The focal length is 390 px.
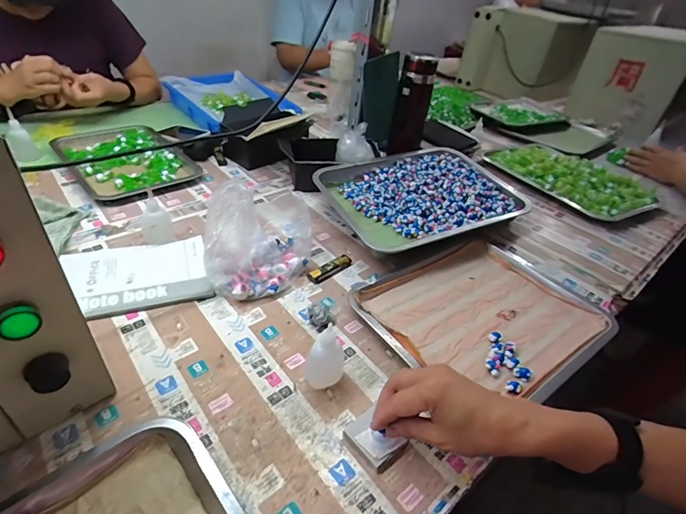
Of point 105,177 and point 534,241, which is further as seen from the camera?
point 105,177

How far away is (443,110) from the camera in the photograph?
1.003 metres

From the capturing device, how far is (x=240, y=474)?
0.357 metres

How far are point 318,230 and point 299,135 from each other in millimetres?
228

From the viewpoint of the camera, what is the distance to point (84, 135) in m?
0.851

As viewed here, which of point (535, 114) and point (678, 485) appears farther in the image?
point (535, 114)

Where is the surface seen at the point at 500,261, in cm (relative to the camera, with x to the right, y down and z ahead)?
(25.8, 0.7, 63.3)

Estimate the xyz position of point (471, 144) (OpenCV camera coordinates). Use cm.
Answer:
(27.4, -24.0, 82.5)

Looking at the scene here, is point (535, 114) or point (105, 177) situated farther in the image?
point (535, 114)

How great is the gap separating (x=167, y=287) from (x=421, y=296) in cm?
35.7

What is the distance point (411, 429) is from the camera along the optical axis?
14.00 inches

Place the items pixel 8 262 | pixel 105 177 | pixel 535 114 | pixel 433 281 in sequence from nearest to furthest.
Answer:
pixel 8 262 < pixel 433 281 < pixel 105 177 < pixel 535 114

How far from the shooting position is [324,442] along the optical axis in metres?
0.390

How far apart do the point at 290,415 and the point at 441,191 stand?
0.473 m

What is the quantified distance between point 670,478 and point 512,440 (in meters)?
0.135

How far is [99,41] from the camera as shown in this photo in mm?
938

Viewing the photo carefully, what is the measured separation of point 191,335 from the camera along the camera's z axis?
0.481 metres

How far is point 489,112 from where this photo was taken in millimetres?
1007

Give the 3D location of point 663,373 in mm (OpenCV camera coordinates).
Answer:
(832, 303, 1003)

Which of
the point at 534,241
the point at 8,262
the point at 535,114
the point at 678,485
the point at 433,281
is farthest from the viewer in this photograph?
the point at 535,114

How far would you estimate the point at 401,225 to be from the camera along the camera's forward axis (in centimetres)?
66.5

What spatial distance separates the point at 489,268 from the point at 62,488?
23.05 inches

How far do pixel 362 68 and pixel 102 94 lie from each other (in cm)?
60.1
